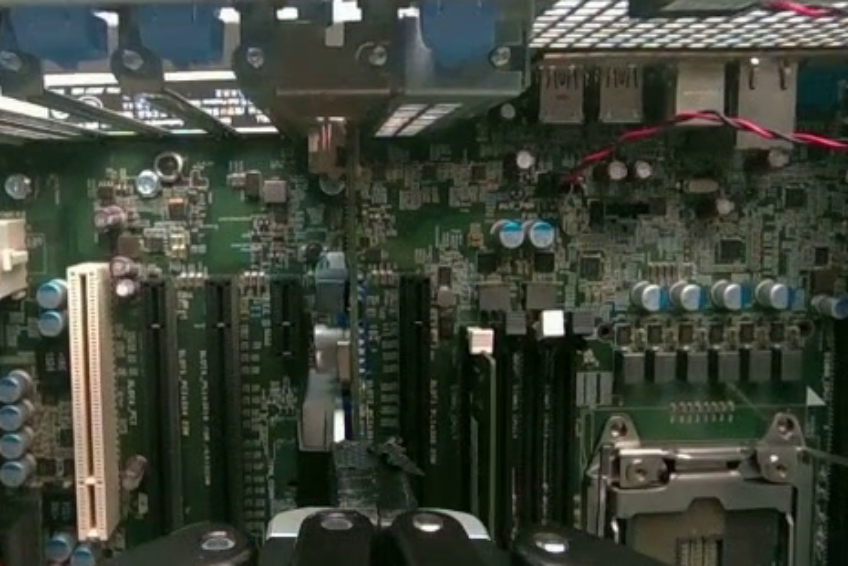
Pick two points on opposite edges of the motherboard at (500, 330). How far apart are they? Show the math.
Real size ≈ 27.3 cm
Edges: (0, 305), (834, 347)
Size in pixels = √((834 − 0)² + (347 − 305)²) = 835 px
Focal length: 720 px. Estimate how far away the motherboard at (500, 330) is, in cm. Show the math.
Depth = focal length × real size ÷ size in pixels = 720 × 27.3 ÷ 835 = 23.5 cm
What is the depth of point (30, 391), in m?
0.231
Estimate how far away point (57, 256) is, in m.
0.230
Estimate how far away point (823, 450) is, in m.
0.237
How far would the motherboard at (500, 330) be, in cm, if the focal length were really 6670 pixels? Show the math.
Depth = focal length × real size ÷ size in pixels = 6670 × 27.3 ÷ 835 = 218.1 cm
